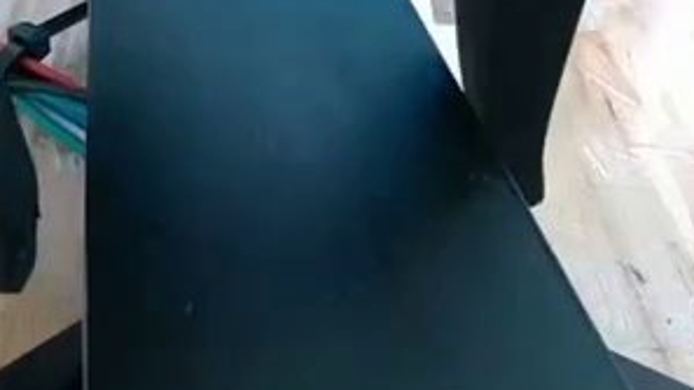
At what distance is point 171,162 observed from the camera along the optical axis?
0.089m

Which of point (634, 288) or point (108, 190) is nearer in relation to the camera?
point (108, 190)

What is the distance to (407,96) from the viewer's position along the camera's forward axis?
0.103 metres

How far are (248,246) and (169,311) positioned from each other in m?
0.012

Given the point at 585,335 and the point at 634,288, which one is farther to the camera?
the point at 634,288

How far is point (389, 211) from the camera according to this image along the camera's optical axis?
89 millimetres

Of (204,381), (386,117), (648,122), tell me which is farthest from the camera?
(648,122)

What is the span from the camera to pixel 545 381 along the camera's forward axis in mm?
76

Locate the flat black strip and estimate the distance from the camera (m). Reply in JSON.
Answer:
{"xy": [288, 255], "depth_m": 0.082}

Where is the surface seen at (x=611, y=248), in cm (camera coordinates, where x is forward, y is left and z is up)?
(14.6, -4.8, -1.0)

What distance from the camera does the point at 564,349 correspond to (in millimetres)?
79

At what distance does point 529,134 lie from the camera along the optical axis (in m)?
0.101

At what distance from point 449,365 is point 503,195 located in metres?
0.025

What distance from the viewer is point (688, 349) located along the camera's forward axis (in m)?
0.135

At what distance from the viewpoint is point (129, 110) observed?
0.093 metres

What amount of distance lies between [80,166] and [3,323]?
0.037m

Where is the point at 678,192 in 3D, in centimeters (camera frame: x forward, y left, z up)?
(15.7, -6.4, 0.0)
